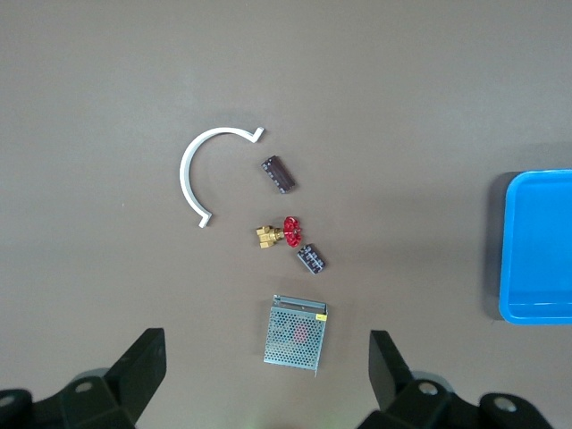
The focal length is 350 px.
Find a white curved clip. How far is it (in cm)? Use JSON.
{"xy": [253, 138], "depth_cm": 57.1}
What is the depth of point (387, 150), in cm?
58.4
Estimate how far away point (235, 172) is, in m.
0.605
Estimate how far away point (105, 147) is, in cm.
61.0
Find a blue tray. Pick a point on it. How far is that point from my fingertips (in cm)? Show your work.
Where the fingertips would meet: at (267, 349), depth ≈ 16.4 cm
Blue tray: at (537, 241), depth ≈ 59.2 cm
Ahead = object depth - fingertip depth = 59.2 - 16.4 = 42.8 cm
Right of the fingertips ≈ 44.0 cm
Down from the fingertips ≈ -2.2 cm
Total distance = √(ahead² + right² + down²) = √(42.8² + 44.0² + (-2.2)²) = 61.4 cm
